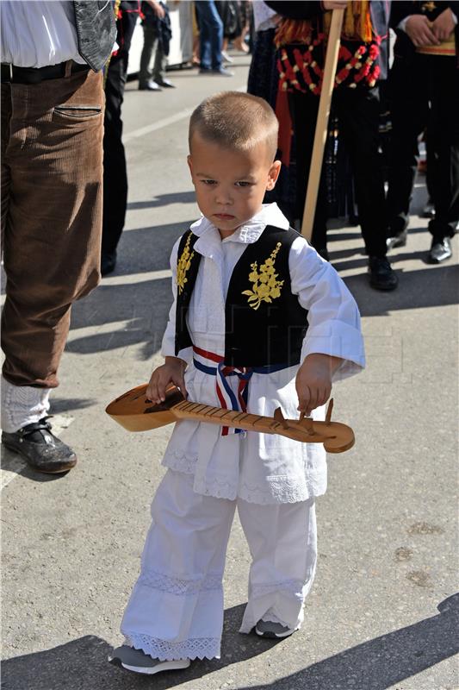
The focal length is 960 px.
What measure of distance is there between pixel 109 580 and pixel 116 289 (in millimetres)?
2629

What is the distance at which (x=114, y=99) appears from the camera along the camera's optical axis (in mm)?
5117

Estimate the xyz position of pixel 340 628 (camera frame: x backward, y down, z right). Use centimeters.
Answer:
(-255, 75, 29)

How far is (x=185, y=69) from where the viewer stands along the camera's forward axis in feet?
50.5

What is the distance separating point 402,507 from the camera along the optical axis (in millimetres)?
3127

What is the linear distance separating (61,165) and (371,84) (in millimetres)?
2221

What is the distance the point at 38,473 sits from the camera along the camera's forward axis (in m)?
3.33

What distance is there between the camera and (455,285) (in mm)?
5211

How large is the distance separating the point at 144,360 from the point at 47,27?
5.85ft

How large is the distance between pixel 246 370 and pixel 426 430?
1.51 m

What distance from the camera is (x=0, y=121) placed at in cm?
295

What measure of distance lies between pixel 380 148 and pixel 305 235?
92 cm

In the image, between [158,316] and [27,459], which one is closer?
[27,459]

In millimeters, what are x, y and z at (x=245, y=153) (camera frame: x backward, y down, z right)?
(-2182, -432, 35)

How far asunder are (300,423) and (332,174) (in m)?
3.56

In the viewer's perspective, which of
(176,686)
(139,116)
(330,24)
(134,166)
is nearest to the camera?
(176,686)

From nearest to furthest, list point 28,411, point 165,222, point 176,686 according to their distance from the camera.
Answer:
point 176,686 < point 28,411 < point 165,222

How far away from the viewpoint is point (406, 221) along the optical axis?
5.78 m

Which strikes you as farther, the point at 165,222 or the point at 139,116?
the point at 139,116

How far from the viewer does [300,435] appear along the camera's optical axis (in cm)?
214

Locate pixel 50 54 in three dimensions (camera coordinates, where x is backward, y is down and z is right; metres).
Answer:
(-2.88, -0.86, -0.53)

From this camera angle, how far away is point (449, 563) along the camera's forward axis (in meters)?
2.83

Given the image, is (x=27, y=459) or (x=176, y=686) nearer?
(x=176, y=686)
